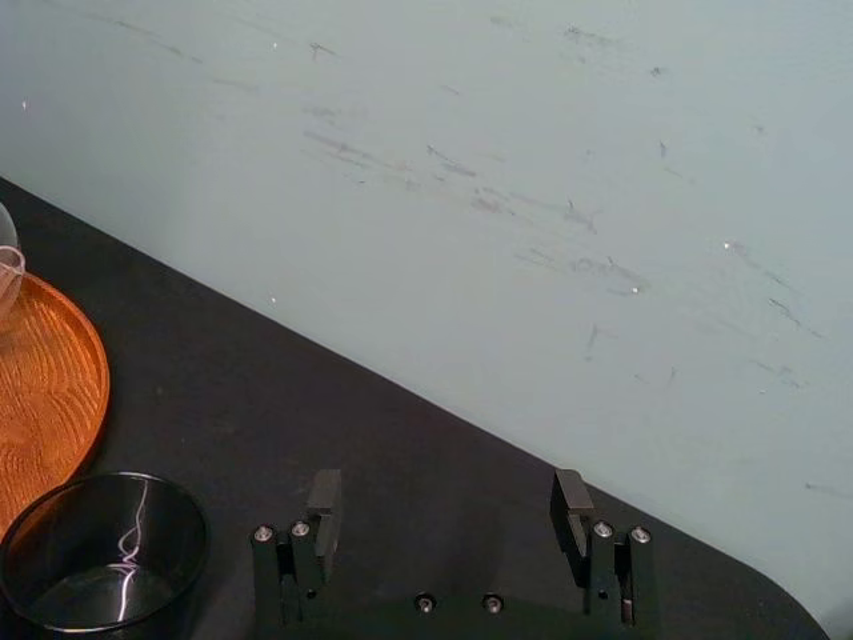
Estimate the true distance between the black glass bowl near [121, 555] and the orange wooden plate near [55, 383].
13.4 cm
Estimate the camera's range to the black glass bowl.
22.9 cm
